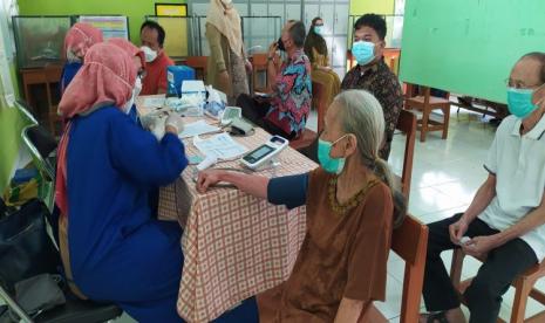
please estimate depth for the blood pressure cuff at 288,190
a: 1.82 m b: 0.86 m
a
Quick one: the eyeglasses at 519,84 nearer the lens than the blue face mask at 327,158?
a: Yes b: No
b
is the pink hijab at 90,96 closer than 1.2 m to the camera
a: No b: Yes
a
